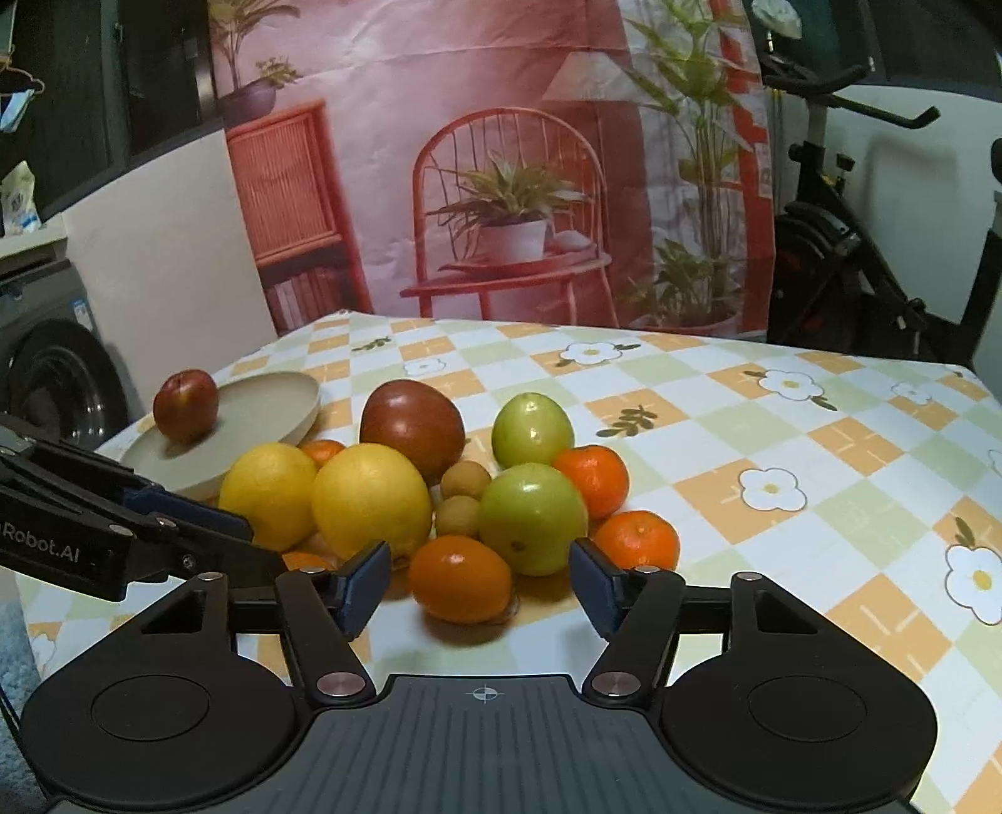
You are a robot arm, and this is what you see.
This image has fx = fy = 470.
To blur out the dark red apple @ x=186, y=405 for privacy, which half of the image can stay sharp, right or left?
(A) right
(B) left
A
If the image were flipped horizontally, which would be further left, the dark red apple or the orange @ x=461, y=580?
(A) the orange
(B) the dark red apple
A
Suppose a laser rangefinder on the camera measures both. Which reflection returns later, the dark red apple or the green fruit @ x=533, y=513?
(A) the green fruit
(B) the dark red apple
B
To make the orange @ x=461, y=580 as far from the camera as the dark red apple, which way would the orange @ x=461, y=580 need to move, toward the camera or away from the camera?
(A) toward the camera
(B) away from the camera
B
